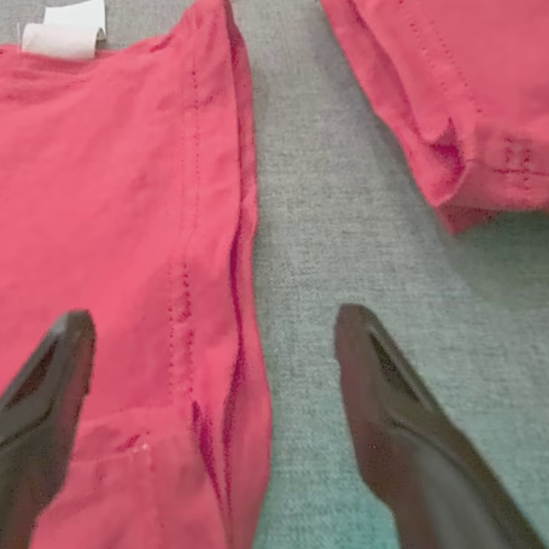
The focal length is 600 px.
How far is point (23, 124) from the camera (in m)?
0.196
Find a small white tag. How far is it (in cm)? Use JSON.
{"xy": [65, 36], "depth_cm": 21.2}
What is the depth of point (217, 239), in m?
0.152
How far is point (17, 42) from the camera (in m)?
0.231
